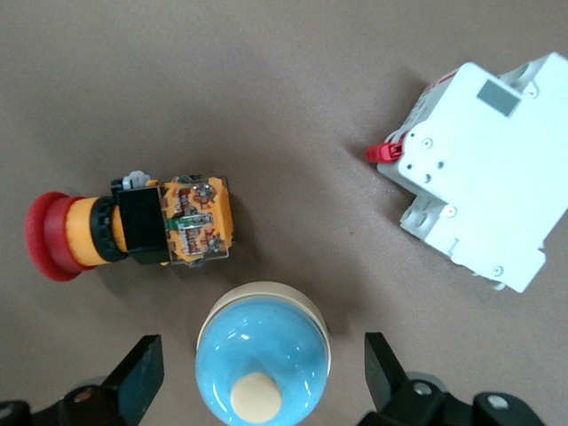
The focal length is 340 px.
(1) As seen by the hand camera, should the hand move up or down to line up on the white breaker seen at 477,150?
Solution: up
(2) Lateral offset, tool tip to the white breaker seen at 477,150, in centimeters?
Solution: right: 7.8 cm
